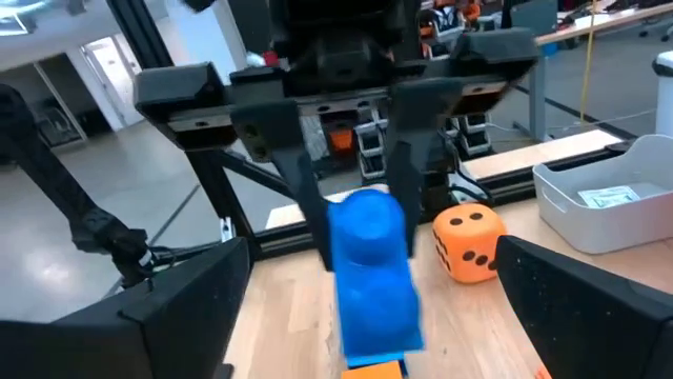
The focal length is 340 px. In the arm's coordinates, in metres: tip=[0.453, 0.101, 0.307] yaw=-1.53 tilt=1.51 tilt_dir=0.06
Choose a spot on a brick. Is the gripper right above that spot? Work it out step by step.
Brick: at (370, 276)
Spot straight below the gripper: (389, 307)
Offset right in the image ≈ -0.004 m
Offset up in the image ≈ 0.010 m
Image right, in the arm's axes = (cos(yaw), sin(yaw)) = (cos(-1.53), sin(-1.53)) = (0.041, -0.999)
Image up, in the arm's axes = (-sin(yaw), cos(yaw)) = (0.999, 0.041)
Move = offset right · image right + offset up · image up = -0.004 · (0.041, -0.999) + 0.010 · (0.999, 0.041) = (0.010, 0.004) m
Target = tip + move = (0.453, 0.101) + (0.010, 0.004) = (0.463, 0.105) m
Distance to move = √(0.010² + 0.004²) = 0.011 m
Lined up (within 0.02 m)? 0.011 < 0.02, so yes
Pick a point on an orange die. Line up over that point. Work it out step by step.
Orange die: at (465, 242)
Spot straight below the gripper: (389, 307)
Offset right in the image ≈ 0.092 m
Offset up in the image ≈ 0.273 m
Image right, in the arm's axes = (cos(yaw), sin(yaw)) = (cos(-1.53), sin(-1.53)) = (0.041, -0.999)
Image up, in the arm's axes = (-sin(yaw), cos(yaw)) = (0.999, 0.041)
Move = offset right · image right + offset up · image up = 0.092 · (0.041, -0.999) + 0.273 · (0.999, 0.041) = (0.276, -0.081) m
Target = tip + move = (0.453, 0.101) + (0.276, -0.081) = (0.729, 0.020) m
Distance to move = √(0.276² + (-0.081)²) = 0.288 m
Lined up before moving (within 0.02 m)? 0.288 ≥ 0.02, so no
